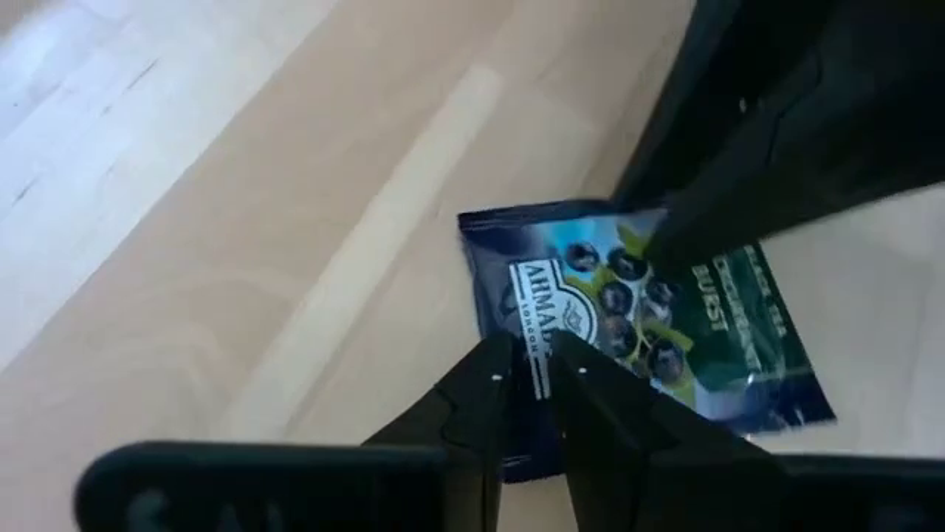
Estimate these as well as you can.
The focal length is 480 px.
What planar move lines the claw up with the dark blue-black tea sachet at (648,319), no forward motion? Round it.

3 centimetres right, then 1 centimetre up

